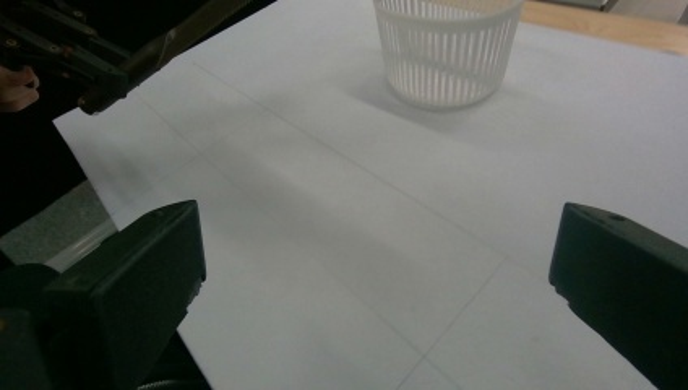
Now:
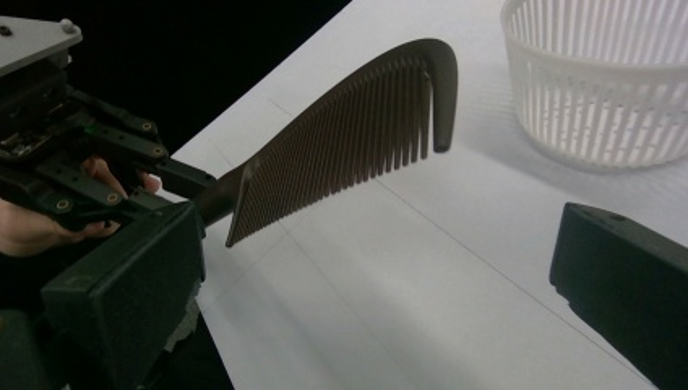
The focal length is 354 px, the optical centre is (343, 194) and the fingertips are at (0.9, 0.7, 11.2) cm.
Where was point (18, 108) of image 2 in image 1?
out of view
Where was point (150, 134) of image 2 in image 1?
[80, 19]
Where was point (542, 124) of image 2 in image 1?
[400, 76]
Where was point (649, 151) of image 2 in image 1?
[463, 93]
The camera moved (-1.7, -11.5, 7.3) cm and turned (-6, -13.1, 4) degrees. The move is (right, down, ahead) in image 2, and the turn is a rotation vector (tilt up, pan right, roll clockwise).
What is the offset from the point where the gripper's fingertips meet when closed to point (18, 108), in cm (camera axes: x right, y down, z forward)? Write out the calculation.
In image 1: out of view, so can't triangulate
Depth ≈ 18.5 cm
Right of the camera ≈ -17.1 cm
Down from the camera ≈ -4.6 cm
From the fingertips = (right, down, depth) - fingertips = (-17.1, -4.6, 18.5) - (0.9, 0.7, 11.2) = (-18.0, -5.3, 7.3) cm
If I closed now, would that point be between the fingertips? no
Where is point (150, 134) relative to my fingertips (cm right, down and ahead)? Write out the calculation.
In image 1: (80, 19)
Lens distortion: small
Without the rotation = (80, 19) rotated by (6, 13.1, -4) degrees = (168, 13)
Parallax in y = 13 - 134 = -121 px
Pixels from centre = 13 - 194 = -181 px
Depth = (focal length × move down - pixels from centre × move ahead) / parallax = (354 × (-11.5) - (-181) × 7.3) / (-121) = (-4071 - (-1321.3)) / (-121) = -2749.7 / (-121) = 22.7 cm
Right of the camera = (x - centre x) × depth / focal length = (150 - 343) × 22.7 / 354 = -12.4 cm
Down from the camera = (y - centre y) × depth / focal length = (134 - 194) × 22.7 / 354 = -3.8 cm
From the fingertips = (right, down, depth) - fingertips = (-12.4, -3.8, 22.7) - (0.9, 0.7, 11.2) = (-13.3, -4.5, 11.5) cm
If I closed now, would that point be between the fingertips? no
